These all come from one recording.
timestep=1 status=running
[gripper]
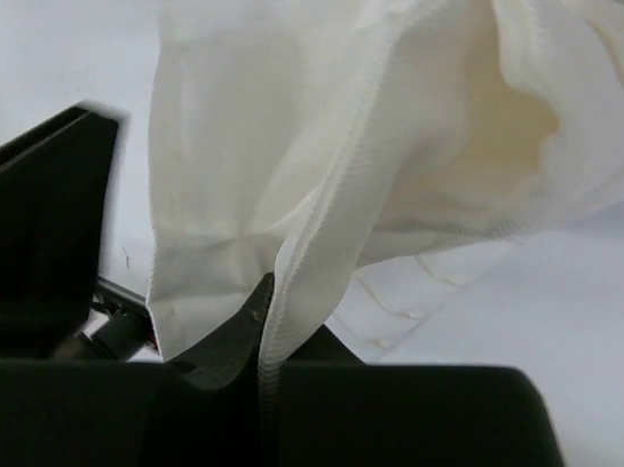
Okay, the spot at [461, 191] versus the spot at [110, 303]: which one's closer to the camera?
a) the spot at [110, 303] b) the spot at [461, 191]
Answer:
b
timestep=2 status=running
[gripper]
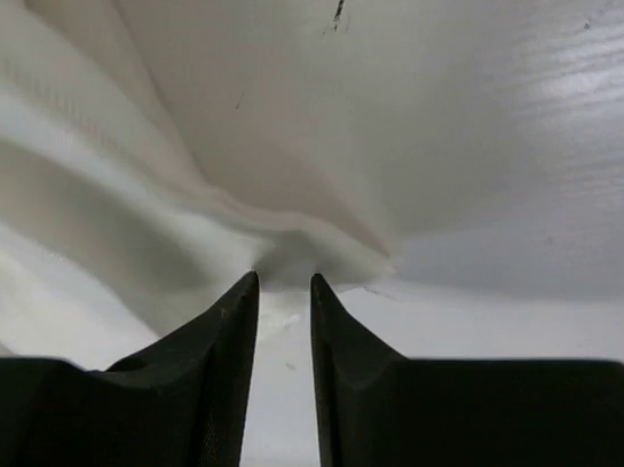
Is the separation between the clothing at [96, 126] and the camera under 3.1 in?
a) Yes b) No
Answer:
b
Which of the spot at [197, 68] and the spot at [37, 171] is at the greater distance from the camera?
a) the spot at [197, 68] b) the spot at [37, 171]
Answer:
b
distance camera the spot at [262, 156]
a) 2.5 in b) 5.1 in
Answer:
b
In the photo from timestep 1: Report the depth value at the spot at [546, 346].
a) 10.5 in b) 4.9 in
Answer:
a
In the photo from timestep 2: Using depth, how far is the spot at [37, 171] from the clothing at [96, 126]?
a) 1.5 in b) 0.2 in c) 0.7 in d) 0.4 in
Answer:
a
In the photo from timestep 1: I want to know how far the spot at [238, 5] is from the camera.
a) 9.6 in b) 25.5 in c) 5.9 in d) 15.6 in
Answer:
a
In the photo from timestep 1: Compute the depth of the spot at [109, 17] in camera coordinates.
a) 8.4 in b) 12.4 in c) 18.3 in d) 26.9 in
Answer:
b
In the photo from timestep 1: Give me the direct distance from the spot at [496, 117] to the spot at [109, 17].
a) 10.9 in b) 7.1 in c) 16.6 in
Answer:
a
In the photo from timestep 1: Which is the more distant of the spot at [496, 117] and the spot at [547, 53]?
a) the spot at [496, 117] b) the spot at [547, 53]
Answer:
a
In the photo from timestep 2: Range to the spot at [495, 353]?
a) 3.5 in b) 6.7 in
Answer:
b
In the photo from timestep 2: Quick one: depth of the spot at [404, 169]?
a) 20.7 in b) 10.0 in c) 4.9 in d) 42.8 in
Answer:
c
